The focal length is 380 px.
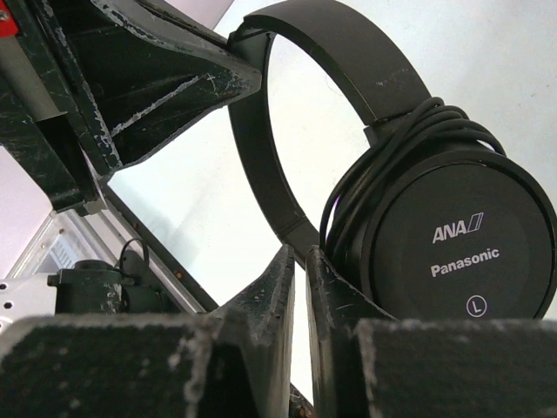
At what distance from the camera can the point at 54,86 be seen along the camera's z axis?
105 millimetres

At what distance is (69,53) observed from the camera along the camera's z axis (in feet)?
0.350

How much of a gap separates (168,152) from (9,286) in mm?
287

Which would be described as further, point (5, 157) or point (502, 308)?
point (5, 157)

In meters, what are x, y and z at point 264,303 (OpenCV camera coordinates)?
(-0.003, 0.022, 0.086)

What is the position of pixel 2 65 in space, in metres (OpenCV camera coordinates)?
(-0.067, -0.035, 0.094)

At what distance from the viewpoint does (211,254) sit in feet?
1.625

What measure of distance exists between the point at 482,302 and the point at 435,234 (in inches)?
1.29

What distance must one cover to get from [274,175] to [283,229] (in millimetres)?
34

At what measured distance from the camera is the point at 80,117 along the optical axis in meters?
0.120

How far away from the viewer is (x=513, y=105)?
0.366 metres

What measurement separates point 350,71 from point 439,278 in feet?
0.249

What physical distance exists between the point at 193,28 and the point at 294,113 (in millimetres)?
347

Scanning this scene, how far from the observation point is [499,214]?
126 mm

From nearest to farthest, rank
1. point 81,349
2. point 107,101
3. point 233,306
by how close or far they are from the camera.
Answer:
1. point 81,349
2. point 233,306
3. point 107,101

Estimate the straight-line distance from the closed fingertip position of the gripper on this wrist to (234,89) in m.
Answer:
0.084

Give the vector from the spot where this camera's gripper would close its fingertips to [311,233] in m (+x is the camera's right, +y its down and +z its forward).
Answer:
(0.012, -0.003, 0.086)

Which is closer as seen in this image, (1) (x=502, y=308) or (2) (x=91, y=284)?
(1) (x=502, y=308)

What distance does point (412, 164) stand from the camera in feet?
0.392

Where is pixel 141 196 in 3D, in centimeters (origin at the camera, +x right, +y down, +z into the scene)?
(-20.9, -1.9, 58.6)

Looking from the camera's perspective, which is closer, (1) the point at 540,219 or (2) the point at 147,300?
(1) the point at 540,219

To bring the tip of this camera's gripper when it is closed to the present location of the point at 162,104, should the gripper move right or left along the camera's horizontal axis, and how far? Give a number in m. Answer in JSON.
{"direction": "left", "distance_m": 0.056}

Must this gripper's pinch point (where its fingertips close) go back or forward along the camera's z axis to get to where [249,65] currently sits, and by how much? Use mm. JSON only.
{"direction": "forward", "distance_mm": 26}

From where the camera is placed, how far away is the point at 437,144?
12.1 centimetres

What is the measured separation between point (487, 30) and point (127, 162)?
0.419 m

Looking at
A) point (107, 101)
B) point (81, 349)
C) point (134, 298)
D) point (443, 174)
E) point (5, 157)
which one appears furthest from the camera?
point (5, 157)

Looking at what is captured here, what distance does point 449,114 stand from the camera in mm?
121
